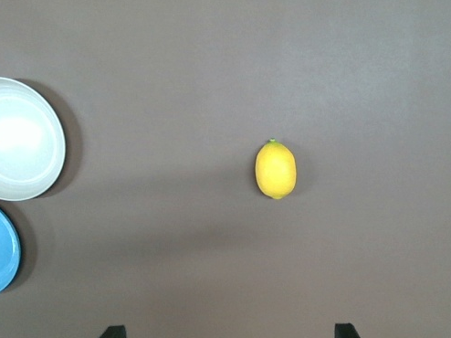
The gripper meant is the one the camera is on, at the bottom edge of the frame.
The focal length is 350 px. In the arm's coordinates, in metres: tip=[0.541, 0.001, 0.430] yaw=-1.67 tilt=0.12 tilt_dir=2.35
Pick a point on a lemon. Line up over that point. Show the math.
Lemon: pixel (276, 162)
Spot straight below the gripper: (264, 188)
Gap right in the picture ≈ 0.018 m
Gap up in the picture ≈ 0.041 m
Picture right, in the arm's axes = (cos(yaw), sin(yaw)) = (cos(-1.67), sin(-1.67)) = (-0.099, -0.995)
Picture up, in the arm's axes = (-sin(yaw), cos(yaw)) = (0.995, -0.099)
Move = gap right * picture right + gap up * picture up = 0.018 * (-0.099, -0.995) + 0.041 * (0.995, -0.099) = (0.039, -0.022) m
Goal = tip + move = (0.541, 0.001) + (0.039, -0.022) = (0.580, -0.021) m
Length of the move = sqrt(0.039^2 + (-0.022)^2) = 0.045 m
Lined up already (within 0.02 m)? 0.045 >= 0.02, so no
